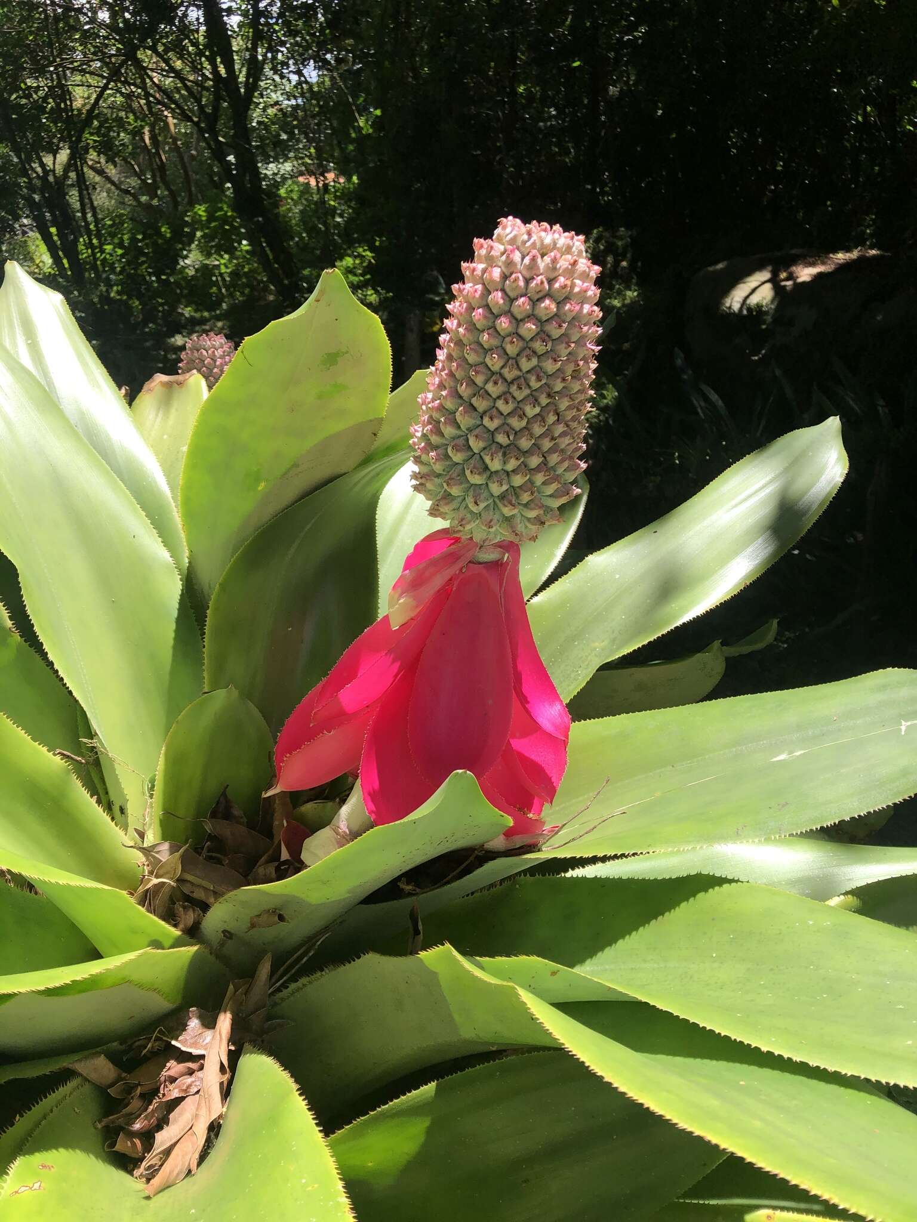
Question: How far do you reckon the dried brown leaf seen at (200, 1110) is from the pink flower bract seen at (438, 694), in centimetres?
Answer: 20.8cm.

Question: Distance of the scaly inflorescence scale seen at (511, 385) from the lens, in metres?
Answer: 0.524m.

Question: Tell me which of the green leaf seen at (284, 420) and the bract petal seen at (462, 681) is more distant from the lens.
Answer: The green leaf.

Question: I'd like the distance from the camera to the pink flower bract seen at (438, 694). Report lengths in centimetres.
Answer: 53.3cm.

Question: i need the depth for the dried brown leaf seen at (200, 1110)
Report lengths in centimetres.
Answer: 52.9cm.

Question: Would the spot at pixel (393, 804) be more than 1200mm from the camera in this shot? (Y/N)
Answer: N.

